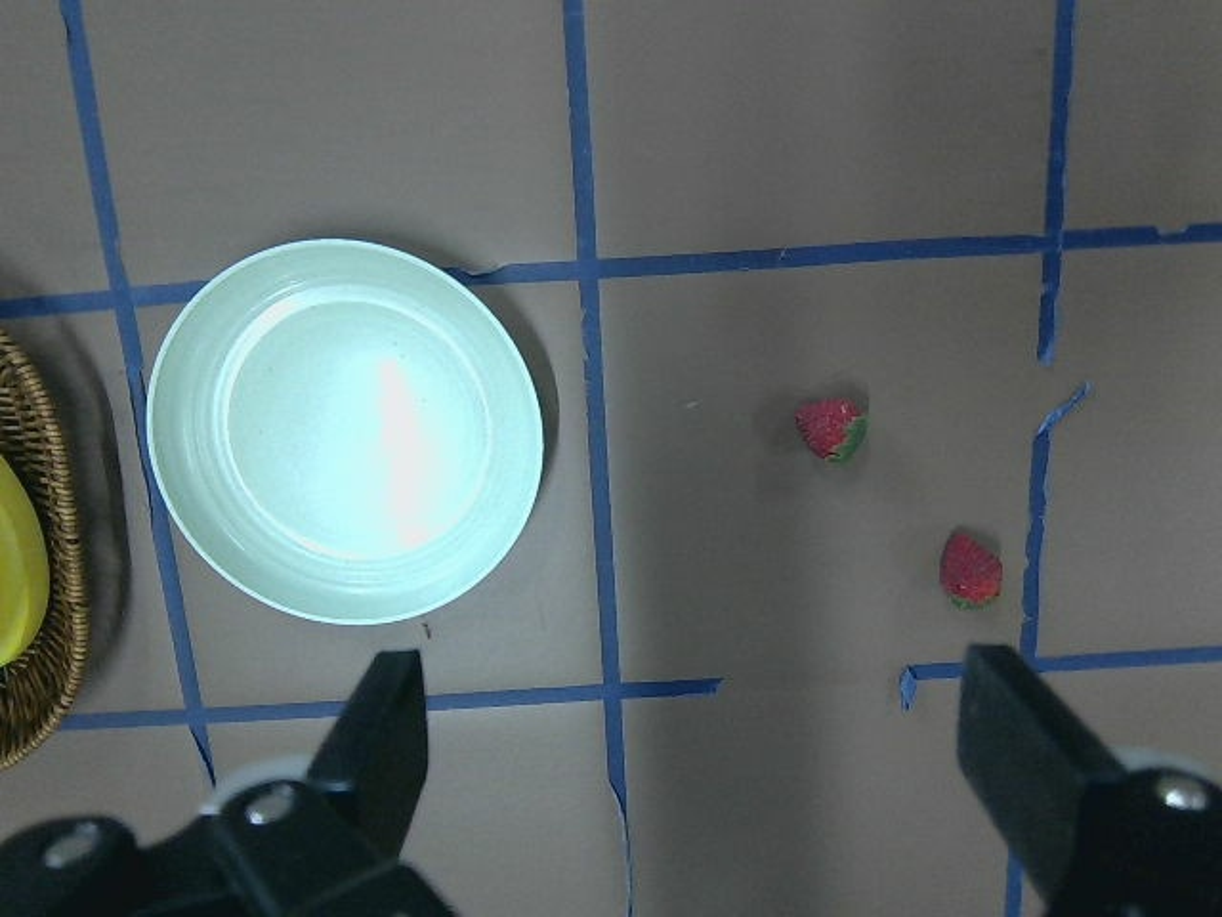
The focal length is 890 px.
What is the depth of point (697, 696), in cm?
51.2
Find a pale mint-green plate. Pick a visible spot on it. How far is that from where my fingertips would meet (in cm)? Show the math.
Where the fingertips would meet: at (691, 672), depth ≈ 15.9 cm
Pale mint-green plate: at (346, 428), depth ≈ 46.7 cm
Ahead = object depth − fingertip depth = 46.7 − 15.9 = 30.8 cm
Right of the fingertips ≈ -15.8 cm
Down from the fingertips ≈ -5.2 cm
Total distance = √(ahead² + right² + down²) = √(30.8² + (-15.8)² + (-5.2)²) = 35.0 cm
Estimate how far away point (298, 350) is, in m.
0.456
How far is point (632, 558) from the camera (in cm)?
49.1
